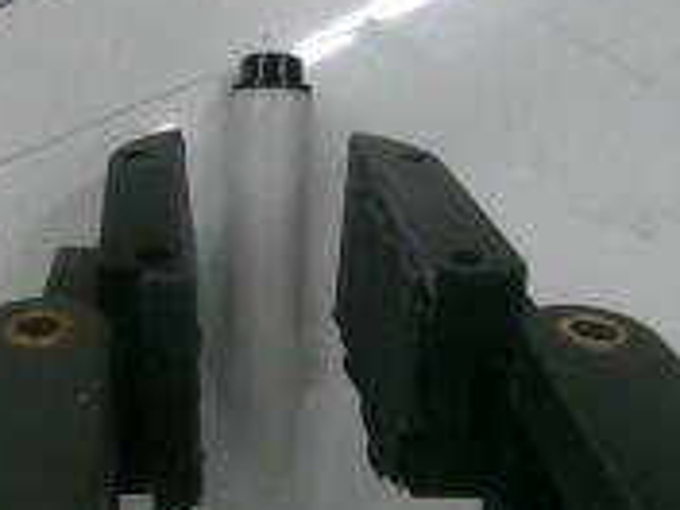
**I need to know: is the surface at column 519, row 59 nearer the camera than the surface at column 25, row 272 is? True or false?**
false

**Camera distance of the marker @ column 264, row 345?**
Maybe 10 cm.

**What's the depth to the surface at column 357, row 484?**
Maybe 12 cm.

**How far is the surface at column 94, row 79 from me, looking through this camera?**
About 10 cm from the camera.

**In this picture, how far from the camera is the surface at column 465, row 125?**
Close to 12 cm.

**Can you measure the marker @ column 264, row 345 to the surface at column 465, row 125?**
My estimate is 4 cm.

